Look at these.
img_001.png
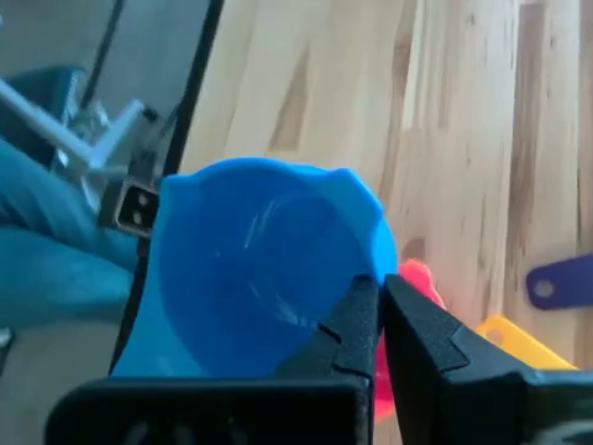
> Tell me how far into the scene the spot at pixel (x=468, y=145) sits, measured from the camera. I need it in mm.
About 301 mm.
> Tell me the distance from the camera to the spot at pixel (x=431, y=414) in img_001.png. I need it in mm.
About 62 mm.
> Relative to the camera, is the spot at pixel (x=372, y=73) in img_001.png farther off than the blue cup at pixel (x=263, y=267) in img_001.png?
Yes.
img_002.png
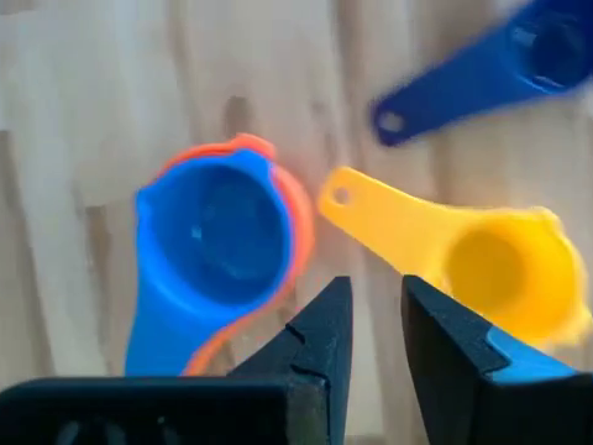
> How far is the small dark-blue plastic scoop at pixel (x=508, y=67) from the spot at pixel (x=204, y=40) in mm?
About 173 mm.
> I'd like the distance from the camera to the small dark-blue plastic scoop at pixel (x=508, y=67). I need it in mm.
About 188 mm.
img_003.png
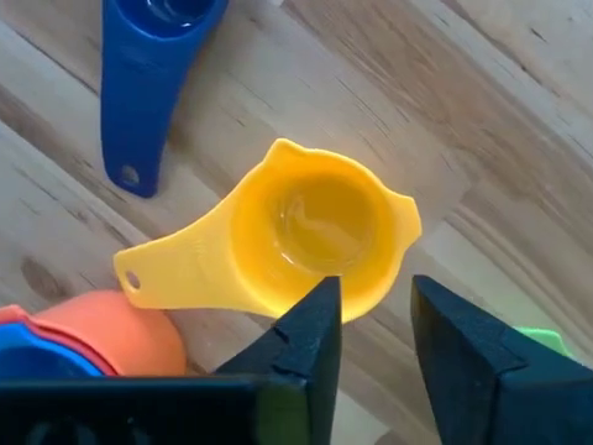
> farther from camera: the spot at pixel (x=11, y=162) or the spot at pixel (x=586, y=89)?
The spot at pixel (x=11, y=162).
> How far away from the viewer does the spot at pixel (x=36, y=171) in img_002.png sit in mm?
About 282 mm.
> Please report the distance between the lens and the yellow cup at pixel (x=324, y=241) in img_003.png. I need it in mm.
About 197 mm.
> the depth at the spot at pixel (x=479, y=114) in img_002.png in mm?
About 197 mm.
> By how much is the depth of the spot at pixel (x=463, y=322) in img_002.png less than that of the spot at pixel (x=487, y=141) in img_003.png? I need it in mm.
98 mm.
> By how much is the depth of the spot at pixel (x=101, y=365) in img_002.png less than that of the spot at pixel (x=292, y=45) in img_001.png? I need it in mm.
126 mm.
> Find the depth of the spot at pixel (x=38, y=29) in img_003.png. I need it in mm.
About 212 mm.
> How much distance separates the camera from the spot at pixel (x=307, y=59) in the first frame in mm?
About 397 mm.
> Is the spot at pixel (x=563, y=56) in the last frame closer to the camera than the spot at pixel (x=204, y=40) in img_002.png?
Yes.
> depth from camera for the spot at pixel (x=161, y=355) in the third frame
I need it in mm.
About 216 mm.
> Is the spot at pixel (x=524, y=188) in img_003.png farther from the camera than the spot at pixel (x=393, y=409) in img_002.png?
No.
